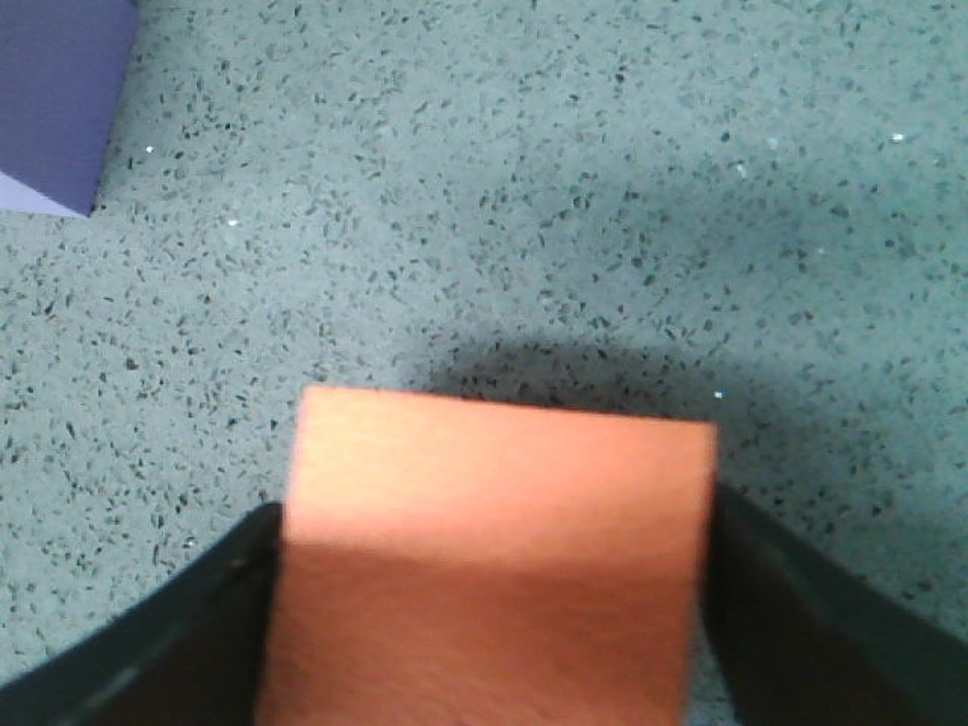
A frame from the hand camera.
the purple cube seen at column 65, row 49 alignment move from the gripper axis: 10.1 centimeters to the left; 7.4 centimeters up.
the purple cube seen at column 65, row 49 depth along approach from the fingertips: 9.2 centimeters.
